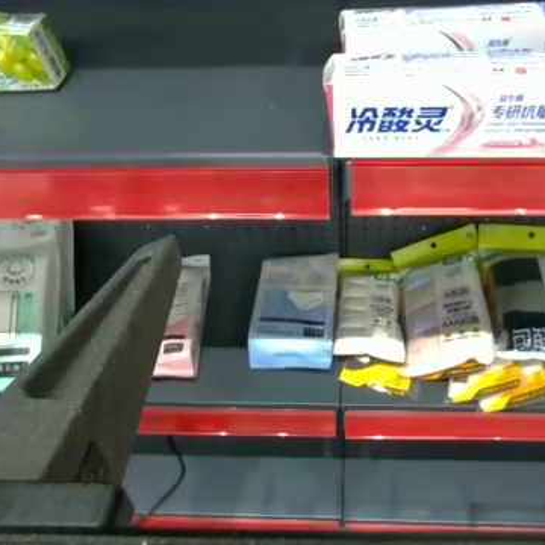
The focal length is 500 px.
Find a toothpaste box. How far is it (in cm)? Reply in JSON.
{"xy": [418, 105], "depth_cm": 31.9}
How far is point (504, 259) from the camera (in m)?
0.73
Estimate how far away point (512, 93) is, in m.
0.32
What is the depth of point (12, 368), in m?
0.69
